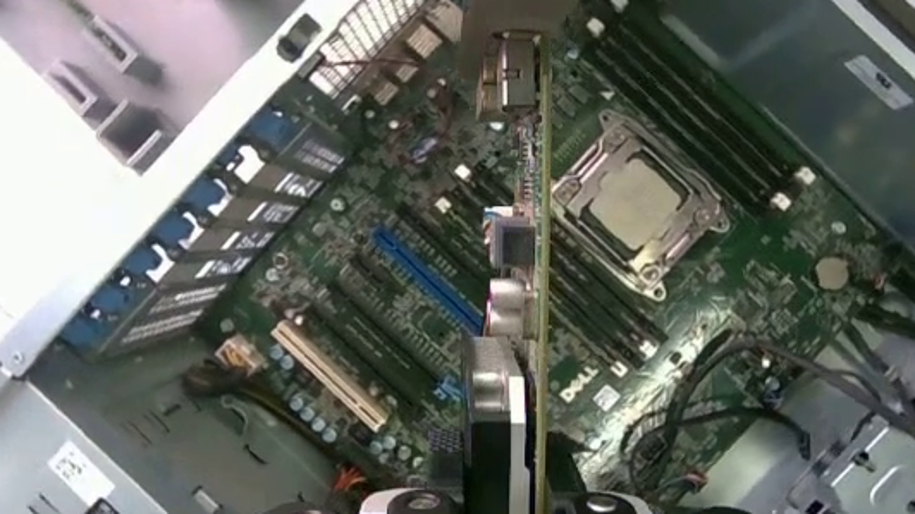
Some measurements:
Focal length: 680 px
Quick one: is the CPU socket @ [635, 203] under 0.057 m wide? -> no
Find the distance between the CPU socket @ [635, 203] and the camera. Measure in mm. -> about 397 mm
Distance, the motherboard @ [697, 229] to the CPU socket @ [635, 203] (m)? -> about 0.040 m
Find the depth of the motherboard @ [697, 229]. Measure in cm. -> about 40.0 cm
